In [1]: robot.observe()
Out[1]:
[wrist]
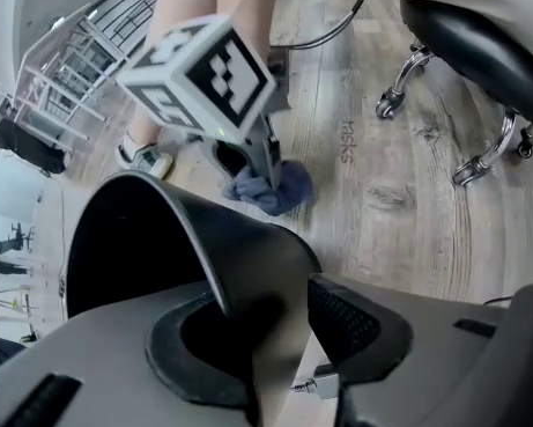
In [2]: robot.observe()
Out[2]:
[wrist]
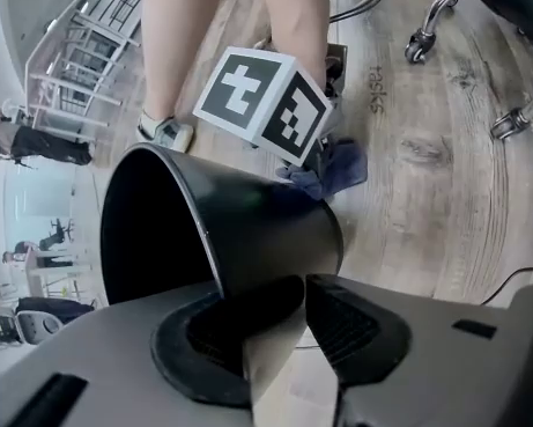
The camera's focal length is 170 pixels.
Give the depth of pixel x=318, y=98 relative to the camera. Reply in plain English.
Roughly 4 inches from the viewpoint.
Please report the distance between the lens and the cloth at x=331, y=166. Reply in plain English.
The cloth at x=331, y=166 sits about 10 inches away.
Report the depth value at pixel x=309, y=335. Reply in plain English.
Depth: 12 inches.
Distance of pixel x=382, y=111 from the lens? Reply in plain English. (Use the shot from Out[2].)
9 inches.
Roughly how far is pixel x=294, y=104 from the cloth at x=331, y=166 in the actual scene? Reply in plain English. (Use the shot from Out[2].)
Close to 6 inches.
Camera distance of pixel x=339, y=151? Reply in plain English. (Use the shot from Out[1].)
Approximately 12 inches.
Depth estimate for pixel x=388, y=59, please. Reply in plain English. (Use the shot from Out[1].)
11 inches from the camera.
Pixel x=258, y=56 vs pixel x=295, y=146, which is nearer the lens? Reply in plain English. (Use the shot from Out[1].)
Pixel x=258, y=56, it seems.
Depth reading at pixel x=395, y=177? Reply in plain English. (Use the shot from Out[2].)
It's 9 inches away.
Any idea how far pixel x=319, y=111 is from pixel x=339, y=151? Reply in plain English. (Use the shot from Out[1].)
4 inches or so.
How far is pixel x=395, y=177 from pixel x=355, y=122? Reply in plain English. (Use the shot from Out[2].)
Straight line: 5 inches.
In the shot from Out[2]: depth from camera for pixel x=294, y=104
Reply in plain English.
Its depth is about 4 inches.
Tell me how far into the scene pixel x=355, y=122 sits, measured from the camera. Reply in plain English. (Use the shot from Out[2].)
Around 10 inches.
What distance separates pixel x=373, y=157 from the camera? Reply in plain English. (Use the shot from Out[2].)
The depth is 9 inches.
